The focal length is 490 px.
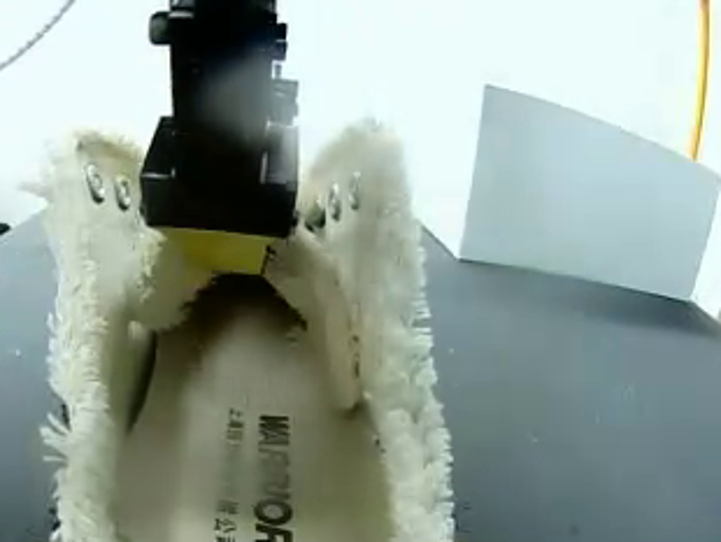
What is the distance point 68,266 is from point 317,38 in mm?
1523

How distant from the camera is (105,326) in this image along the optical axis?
0.093 m

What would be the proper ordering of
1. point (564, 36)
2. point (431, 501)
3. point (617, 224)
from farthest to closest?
point (564, 36) > point (617, 224) > point (431, 501)

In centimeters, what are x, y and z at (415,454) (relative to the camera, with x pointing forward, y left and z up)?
(8.3, -1.1, -3.2)

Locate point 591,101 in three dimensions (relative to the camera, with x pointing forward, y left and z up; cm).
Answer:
(162.6, -88.3, 66.5)

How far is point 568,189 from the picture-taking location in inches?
15.19

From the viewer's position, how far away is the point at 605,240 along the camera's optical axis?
409mm

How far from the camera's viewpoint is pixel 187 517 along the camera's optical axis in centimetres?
9.4

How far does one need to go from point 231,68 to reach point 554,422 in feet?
0.597

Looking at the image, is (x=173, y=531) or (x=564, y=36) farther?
(x=564, y=36)

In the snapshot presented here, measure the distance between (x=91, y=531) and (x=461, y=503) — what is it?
0.117 m

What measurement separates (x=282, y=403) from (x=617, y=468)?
14.2 centimetres

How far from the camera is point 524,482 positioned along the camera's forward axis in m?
0.157

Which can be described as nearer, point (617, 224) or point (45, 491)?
point (45, 491)

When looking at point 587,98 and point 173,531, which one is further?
point 587,98

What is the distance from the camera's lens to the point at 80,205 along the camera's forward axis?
0.098 m

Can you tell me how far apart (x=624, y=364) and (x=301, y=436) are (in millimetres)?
231

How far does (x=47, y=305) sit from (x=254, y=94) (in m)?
0.189

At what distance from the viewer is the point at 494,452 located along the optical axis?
171 millimetres

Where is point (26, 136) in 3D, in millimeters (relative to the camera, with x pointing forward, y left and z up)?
(1287, 1025, 500)

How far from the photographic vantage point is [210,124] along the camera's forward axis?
114 mm

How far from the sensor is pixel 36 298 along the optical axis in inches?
9.13

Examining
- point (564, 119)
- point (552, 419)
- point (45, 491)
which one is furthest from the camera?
point (564, 119)
